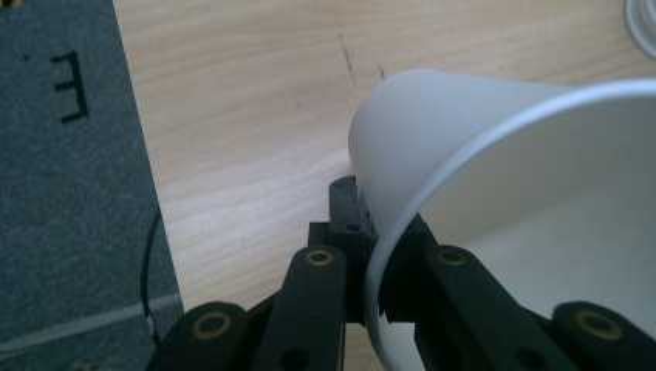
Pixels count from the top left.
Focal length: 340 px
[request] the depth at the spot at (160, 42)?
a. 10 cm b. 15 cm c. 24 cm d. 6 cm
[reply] c
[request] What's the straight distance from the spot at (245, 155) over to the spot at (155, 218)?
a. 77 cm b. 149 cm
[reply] a
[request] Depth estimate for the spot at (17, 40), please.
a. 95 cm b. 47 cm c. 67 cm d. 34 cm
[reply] a
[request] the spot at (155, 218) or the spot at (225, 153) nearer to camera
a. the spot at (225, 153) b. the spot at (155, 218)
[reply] a
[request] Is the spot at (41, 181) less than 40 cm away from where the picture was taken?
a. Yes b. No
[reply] b
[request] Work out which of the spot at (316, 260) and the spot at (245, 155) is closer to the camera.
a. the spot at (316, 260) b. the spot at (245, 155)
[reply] a
